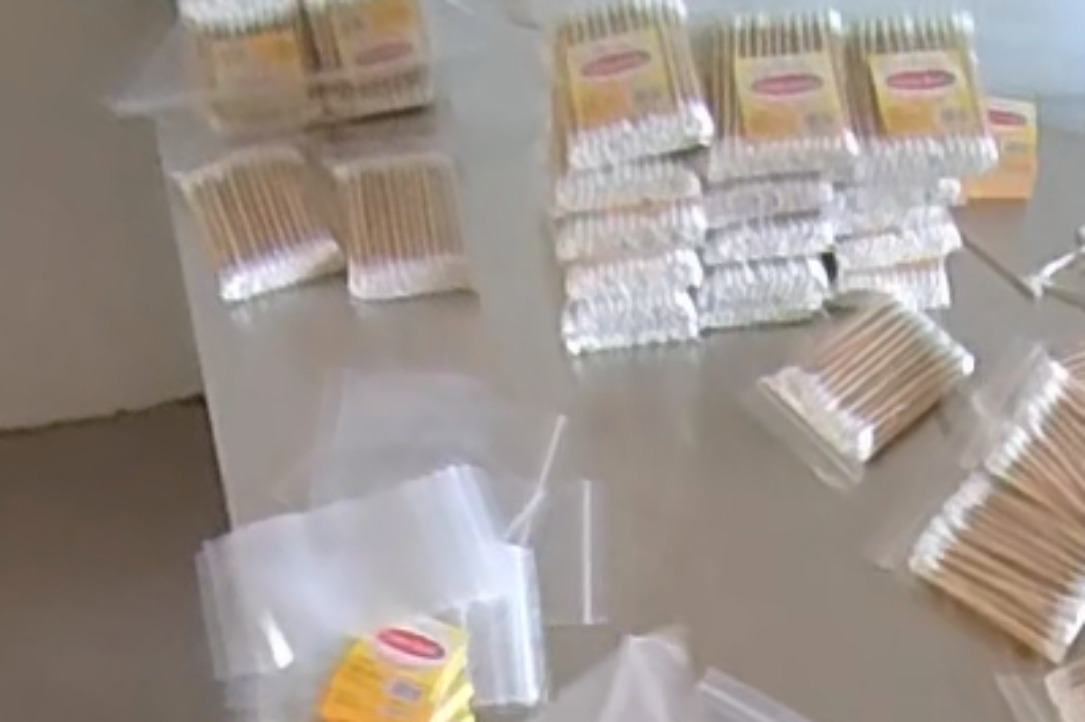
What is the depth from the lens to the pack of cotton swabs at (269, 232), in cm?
69.1
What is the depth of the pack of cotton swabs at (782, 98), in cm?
60.7
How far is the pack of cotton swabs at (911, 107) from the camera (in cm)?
61.5
